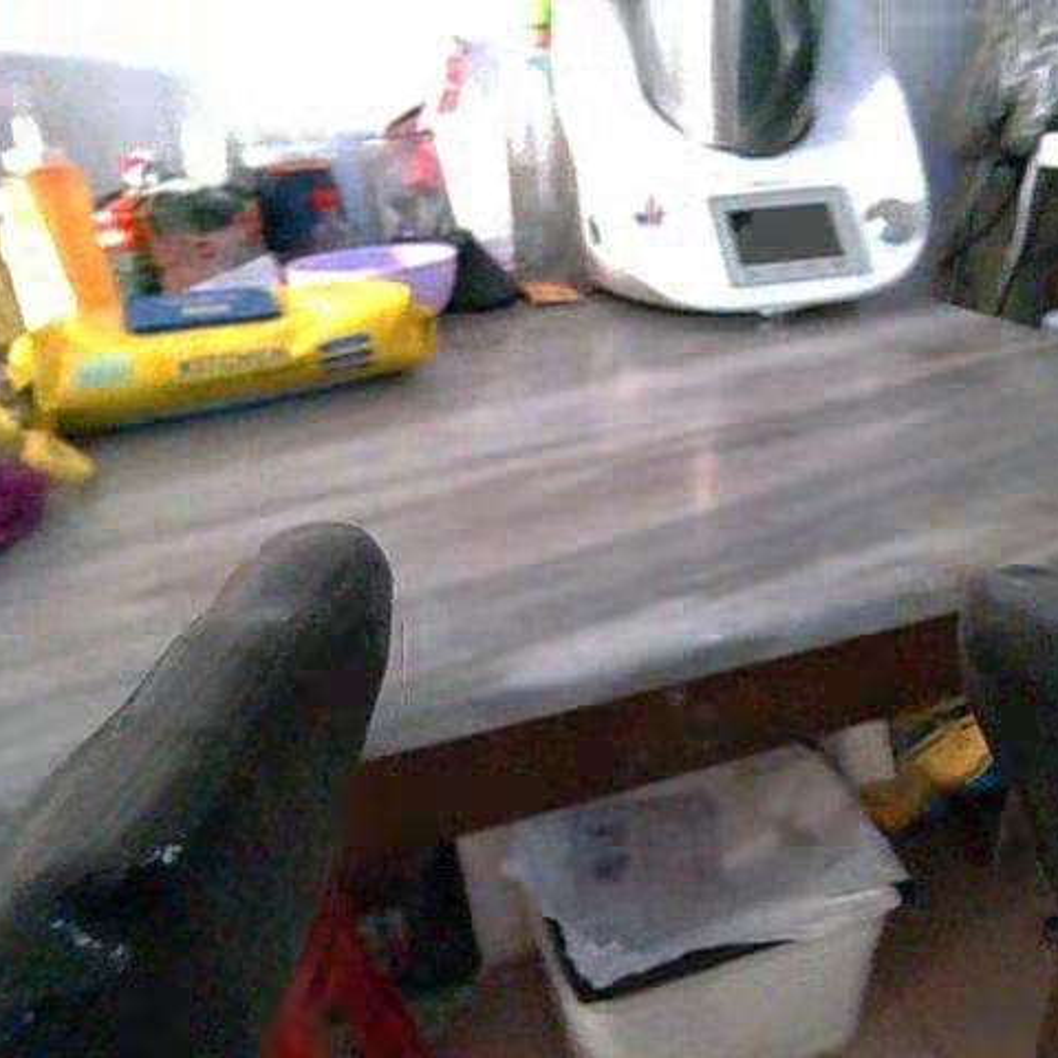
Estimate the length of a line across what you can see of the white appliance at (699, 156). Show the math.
Physical size ≈ 28.9 cm
Opposite edges: (571, 156), (920, 156)
Apparent size = 920 - 571 = 349 px
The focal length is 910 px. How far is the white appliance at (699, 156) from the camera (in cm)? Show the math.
Distance from the camera = focal length * physical size / apparent size = 910 * 28.9 / 349 = 75.4 cm
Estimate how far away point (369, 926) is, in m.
0.937
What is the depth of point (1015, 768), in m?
0.092
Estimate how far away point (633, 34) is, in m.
0.739
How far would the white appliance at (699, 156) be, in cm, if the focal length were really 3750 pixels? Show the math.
Distance from the camera = focal length * physical size / apparent size = 3750 * 28.9 / 349 = 310.5 cm
